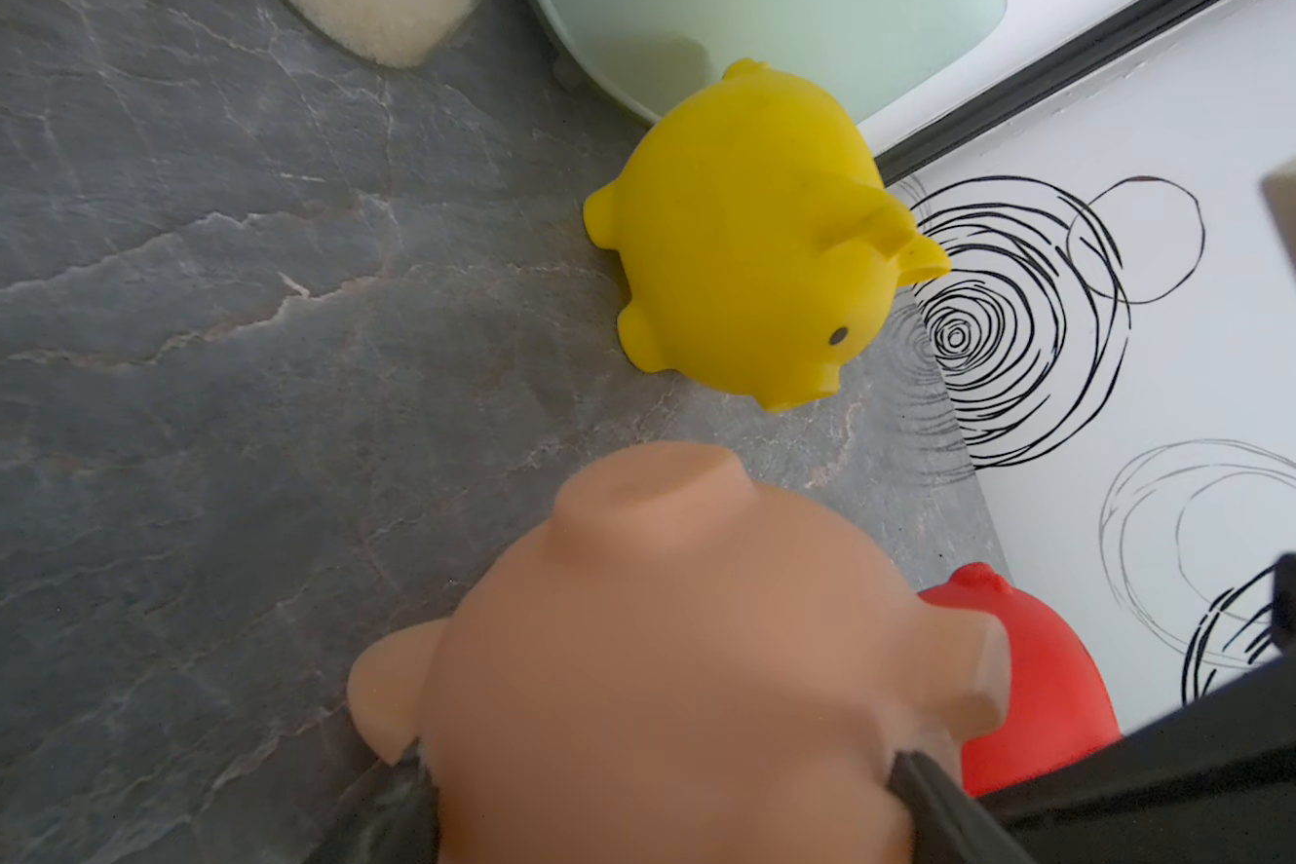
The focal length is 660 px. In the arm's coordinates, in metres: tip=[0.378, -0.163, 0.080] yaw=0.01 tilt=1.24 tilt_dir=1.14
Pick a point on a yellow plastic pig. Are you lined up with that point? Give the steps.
Yellow plastic pig: at (743, 241)
Spot straight below the gripper: (659, 776)
Error right in the image ≈ 0.058 m
Error up in the image ≈ 0.150 m
Image right, in the arm's axes = (cos(yaw), sin(yaw)) = (cos(0.01), sin(0.01)) = (1.000, 0.010)
Image up, in the arm's axes = (-sin(yaw), cos(yaw)) = (-0.010, 1.000)
Move = error right × image right + error up × image up = 0.058 × (1.000, 0.010) + 0.150 × (-0.010, 1.000) = (0.057, 0.151) m
Goal = tip + move = (0.378, -0.163) + (0.057, 0.151) = (0.435, -0.012) m
Distance to move = √(0.057² + 0.151²) = 0.161 m
Lined up (within 0.02 m)? 0.161 ≥ 0.02, so no
